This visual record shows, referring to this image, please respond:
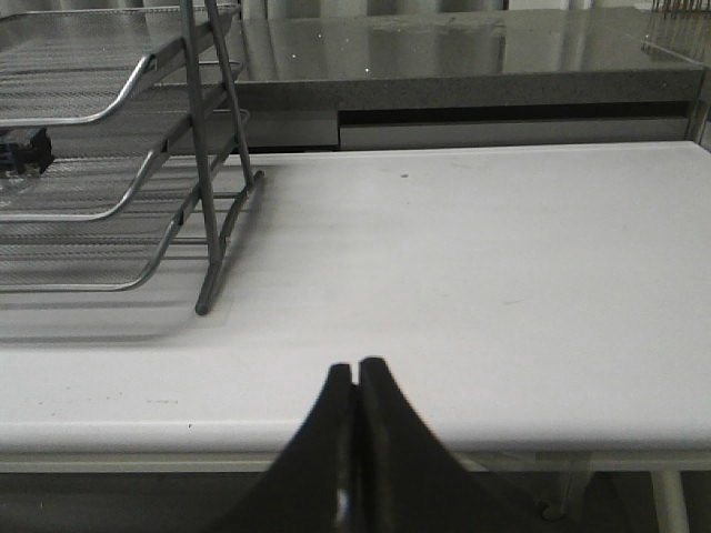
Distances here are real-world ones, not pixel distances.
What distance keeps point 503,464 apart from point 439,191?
34.5 cm

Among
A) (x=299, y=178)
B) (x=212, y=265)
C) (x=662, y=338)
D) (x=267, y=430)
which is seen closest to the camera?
(x=267, y=430)

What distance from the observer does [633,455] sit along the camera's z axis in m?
0.34

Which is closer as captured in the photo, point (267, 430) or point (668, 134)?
point (267, 430)

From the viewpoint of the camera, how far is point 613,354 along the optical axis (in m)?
0.38

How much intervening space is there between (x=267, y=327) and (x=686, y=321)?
0.32 meters

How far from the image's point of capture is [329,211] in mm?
591

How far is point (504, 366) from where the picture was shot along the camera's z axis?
0.38 m

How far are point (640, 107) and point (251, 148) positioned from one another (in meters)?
0.51

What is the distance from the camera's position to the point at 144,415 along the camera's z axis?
0.35 metres

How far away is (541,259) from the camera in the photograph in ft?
1.62

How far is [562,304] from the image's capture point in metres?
0.43

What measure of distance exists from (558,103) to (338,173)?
298 millimetres

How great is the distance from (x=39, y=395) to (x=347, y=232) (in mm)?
296

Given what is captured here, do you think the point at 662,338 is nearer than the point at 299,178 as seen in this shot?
Yes

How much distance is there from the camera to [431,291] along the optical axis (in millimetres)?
457

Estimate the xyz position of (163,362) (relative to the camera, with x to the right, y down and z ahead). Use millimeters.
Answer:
(-134, 77, 391)

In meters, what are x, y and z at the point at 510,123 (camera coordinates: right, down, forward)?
(0.209, -0.171, 0.724)

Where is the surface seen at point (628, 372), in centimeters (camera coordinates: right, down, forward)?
(18.5, 8.0, 37.0)

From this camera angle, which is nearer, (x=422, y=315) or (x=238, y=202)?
(x=422, y=315)

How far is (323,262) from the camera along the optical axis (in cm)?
50.0

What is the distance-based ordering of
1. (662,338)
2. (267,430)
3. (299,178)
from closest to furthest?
(267,430) < (662,338) < (299,178)

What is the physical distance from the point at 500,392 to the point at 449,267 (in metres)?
0.15
